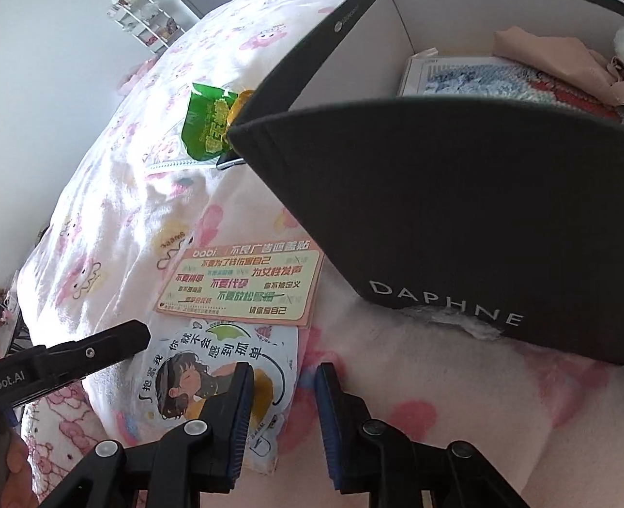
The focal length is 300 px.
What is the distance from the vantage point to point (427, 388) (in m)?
0.113

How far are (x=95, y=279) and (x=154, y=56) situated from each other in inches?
92.76

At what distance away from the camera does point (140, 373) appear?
0.165m

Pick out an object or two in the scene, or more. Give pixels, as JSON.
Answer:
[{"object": "dark grey cardboard box", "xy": [457, 204]}, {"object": "plain white wall", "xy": [22, 107]}]

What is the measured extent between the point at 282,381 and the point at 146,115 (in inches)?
22.42

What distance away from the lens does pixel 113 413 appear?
15.5 cm

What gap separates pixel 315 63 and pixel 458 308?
0.368 feet

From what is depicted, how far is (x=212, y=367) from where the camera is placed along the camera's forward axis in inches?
5.92

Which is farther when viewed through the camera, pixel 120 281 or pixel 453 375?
pixel 120 281

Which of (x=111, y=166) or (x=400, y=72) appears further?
(x=111, y=166)

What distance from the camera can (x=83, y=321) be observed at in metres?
0.236

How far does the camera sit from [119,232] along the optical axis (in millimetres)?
318

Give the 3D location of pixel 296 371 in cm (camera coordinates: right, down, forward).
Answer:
(-0.7, 5.7, 13.7)

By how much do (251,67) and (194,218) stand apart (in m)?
0.257

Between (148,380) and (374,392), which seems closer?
(374,392)

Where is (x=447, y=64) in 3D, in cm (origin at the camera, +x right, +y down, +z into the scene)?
(10.4, -14.6, 17.6)

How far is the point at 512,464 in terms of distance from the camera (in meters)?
0.078

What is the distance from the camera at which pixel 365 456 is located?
6.8 cm
